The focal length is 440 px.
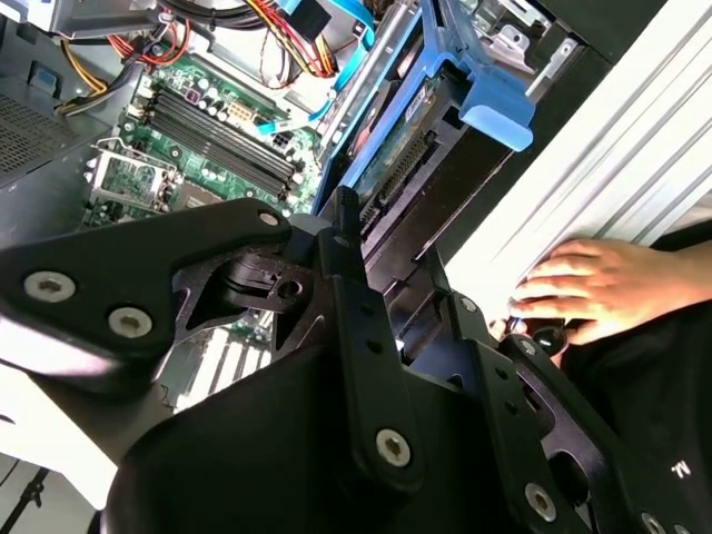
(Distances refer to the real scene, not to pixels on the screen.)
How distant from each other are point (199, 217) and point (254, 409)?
1.82 inches

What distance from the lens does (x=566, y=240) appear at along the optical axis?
46.5cm

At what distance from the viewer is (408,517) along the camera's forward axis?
6.4 centimetres

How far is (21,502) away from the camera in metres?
1.171

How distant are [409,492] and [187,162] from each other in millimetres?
398

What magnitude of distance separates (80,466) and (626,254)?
0.504m

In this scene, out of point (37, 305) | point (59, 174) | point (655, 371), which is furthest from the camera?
point (655, 371)

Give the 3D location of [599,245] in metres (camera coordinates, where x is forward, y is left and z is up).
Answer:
(0.455, -0.254, 0.020)

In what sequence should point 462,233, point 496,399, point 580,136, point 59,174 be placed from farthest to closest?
point 580,136, point 59,174, point 462,233, point 496,399

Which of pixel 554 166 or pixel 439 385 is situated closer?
pixel 439 385

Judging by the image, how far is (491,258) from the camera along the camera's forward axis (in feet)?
1.563

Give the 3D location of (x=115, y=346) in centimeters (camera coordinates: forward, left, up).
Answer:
(6.3, 3.4, -1.2)

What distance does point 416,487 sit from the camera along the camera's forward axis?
0.206 ft

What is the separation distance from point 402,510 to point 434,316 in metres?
0.066

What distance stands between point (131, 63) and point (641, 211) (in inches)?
19.47

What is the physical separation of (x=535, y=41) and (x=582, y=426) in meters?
0.200

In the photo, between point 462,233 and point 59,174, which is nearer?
point 462,233

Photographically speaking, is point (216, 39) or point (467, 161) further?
point (216, 39)

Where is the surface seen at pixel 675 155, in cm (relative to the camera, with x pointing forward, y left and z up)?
(41.6, -30.7, 10.5)

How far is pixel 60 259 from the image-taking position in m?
0.070

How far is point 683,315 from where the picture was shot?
23.97 inches

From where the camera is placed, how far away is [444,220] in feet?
0.441

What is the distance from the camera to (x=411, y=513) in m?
0.065
